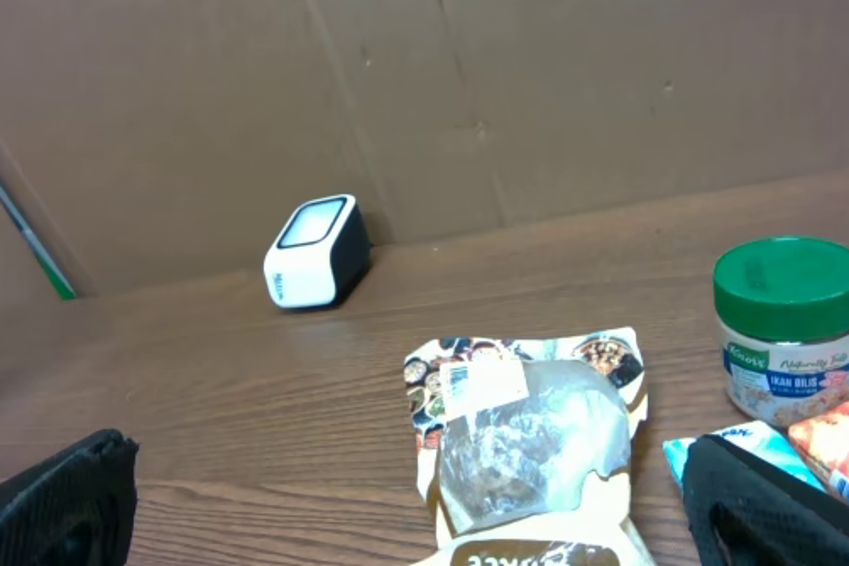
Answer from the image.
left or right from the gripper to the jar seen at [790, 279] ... right
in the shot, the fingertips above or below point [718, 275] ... below
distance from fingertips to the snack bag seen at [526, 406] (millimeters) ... 212
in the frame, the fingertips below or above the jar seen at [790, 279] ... below
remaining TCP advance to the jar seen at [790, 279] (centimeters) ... 16.9
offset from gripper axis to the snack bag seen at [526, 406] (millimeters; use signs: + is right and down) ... [55, 123]
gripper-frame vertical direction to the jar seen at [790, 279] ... down
